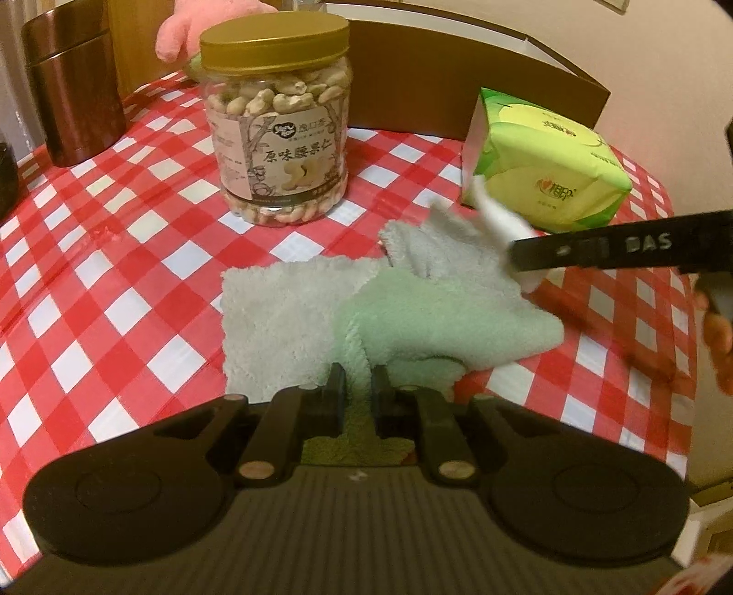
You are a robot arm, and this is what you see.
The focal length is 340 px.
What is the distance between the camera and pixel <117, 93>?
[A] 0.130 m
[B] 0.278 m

[B] 0.278 m

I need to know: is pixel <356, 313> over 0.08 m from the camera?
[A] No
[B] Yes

[B] Yes

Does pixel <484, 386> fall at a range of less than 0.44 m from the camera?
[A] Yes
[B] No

[A] Yes

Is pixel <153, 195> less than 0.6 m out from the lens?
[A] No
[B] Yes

[B] Yes

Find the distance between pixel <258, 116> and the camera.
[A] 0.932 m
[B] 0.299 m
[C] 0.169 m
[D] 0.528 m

[C] 0.169 m

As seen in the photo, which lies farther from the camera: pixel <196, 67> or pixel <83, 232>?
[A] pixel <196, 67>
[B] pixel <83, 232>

[A] pixel <196, 67>

